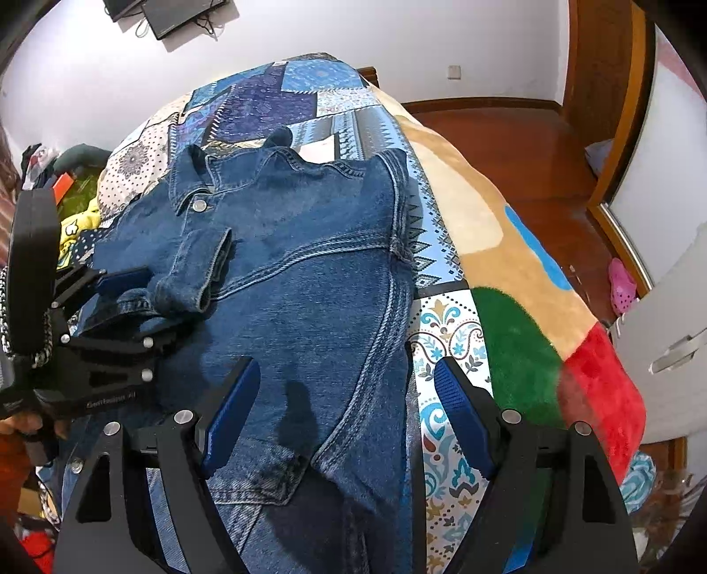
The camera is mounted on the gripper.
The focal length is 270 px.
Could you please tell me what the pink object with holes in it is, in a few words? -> A pink clog shoe
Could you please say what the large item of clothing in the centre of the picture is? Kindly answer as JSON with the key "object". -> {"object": "denim jacket"}
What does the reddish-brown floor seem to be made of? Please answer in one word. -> Wood
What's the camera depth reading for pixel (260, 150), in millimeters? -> About 299 mm.
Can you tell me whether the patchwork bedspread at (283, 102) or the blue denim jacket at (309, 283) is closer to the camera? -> The blue denim jacket is closer.
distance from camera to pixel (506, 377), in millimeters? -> Somewhere near 132 mm.
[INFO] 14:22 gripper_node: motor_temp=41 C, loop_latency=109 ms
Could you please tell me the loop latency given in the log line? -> The loop latency is 109 ms.
